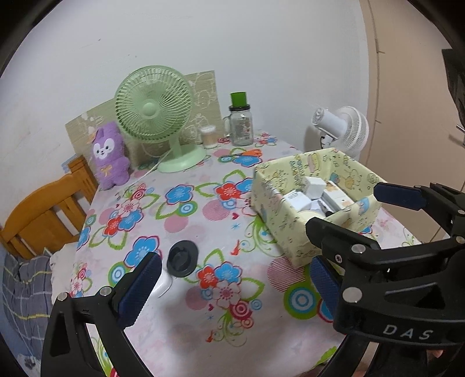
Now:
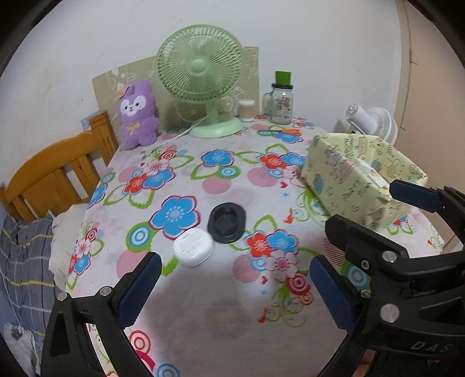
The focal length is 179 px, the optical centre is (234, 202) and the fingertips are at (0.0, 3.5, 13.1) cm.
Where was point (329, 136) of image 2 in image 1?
[270, 164]
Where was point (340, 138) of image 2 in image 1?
[284, 163]
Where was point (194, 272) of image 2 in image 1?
[158, 302]
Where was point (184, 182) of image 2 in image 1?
[150, 223]
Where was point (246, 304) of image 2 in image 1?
[196, 327]
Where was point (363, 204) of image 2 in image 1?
[295, 236]
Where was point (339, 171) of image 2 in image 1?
[273, 204]
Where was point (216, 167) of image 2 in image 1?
[176, 205]
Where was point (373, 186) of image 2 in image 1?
[300, 220]
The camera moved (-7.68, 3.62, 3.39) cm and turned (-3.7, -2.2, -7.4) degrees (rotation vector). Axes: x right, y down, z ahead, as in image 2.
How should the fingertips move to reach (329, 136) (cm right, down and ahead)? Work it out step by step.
In image 1: (270, 164)
Lens distortion: too large to triangulate
Depth by eye ≈ 25.4 cm
Right of the camera ≈ 15.8 cm
Down from the camera ≈ -11.0 cm
Offset = (right, down, depth) - fingertips = (15.8, -11.0, 25.4) - (0.0, 3.5, 13.1) = (15.8, -14.5, 12.3) cm
Between the fingers? no
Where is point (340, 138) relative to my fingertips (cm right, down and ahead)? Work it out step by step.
In image 1: (284, 163)
Lens distortion: too large to triangulate
Depth by eye ≈ 25.9 cm
Right of the camera ≈ 18.5 cm
Down from the camera ≈ -11.2 cm
Offset = (right, down, depth) - fingertips = (18.5, -11.2, 25.9) - (0.0, 3.5, 13.1) = (18.5, -14.7, 12.8) cm
Between the fingers? no
